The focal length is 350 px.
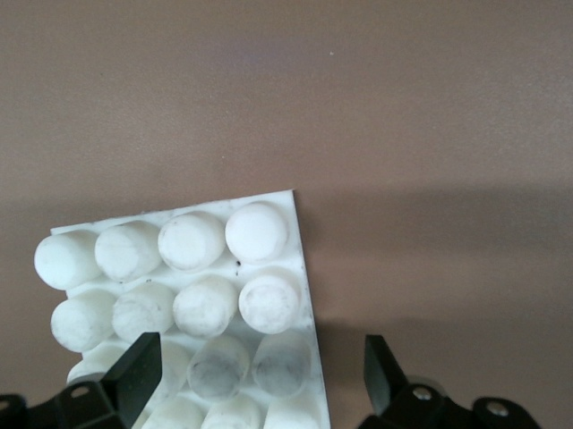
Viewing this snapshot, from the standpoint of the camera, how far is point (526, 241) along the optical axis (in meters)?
0.156

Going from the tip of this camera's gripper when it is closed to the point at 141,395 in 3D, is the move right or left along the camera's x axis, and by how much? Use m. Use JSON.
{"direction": "left", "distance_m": 0.045}

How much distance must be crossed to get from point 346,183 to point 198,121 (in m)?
0.076

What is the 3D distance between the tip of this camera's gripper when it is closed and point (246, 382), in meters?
0.032

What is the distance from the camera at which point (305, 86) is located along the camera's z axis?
158 mm

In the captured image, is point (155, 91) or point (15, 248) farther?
point (15, 248)

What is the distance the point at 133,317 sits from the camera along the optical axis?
160 mm

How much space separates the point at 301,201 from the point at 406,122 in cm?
5.9

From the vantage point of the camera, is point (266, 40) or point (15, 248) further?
point (15, 248)

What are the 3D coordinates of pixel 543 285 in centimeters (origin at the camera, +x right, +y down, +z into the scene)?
(11.7, 3.2, 15.7)

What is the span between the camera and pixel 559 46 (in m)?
0.144

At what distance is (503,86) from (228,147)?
125 mm

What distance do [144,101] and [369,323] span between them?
15.4 centimetres

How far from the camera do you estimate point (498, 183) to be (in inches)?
6.06

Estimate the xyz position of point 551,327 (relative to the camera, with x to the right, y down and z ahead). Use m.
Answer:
(0.122, 0.052, 0.160)

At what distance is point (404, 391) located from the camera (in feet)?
0.348

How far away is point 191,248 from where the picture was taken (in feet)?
0.500

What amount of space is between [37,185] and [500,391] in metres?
0.256

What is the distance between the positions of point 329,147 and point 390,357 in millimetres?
92

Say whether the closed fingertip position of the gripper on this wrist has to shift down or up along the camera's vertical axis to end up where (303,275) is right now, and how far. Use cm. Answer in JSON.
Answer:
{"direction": "up", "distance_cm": 3.1}

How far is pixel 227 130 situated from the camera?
6.49 inches

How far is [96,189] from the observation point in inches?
6.98

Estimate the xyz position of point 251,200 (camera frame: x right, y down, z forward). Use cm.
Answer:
(-1.8, -0.7, 16.6)

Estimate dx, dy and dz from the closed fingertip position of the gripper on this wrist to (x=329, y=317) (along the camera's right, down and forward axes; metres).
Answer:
(0.031, -0.009, 0.009)

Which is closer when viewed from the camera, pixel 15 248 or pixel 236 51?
pixel 236 51
